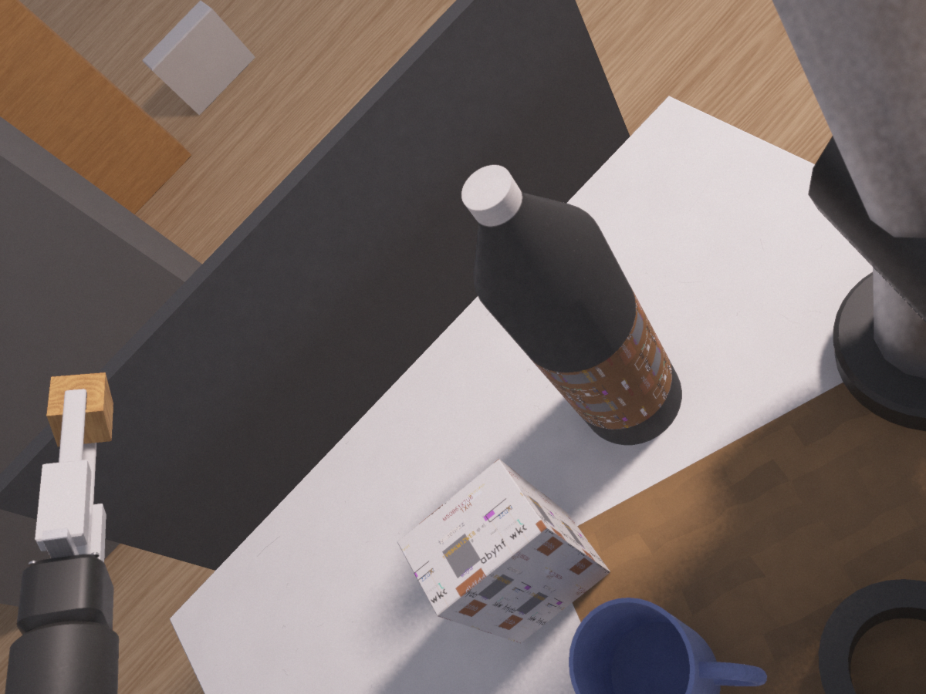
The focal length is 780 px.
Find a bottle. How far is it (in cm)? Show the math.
Position in the image: (570, 308)
Endpoints: (508, 334), (623, 273)
Size in the image = √((623 - 508)² + (334 - 273)²) = 130 px
Physical size ≈ 8.3 cm
Distance from the camera = focal length × physical size / size in the image = 780 × 8.3 / 130 = 49.8 cm
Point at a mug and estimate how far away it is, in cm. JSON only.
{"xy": [647, 655], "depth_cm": 57.8}
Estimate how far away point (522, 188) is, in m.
0.930
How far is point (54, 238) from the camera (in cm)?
135.2
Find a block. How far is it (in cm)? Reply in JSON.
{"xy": [94, 405], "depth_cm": 50.8}
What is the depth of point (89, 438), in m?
0.523
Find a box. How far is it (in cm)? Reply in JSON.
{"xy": [501, 556], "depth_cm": 50.6}
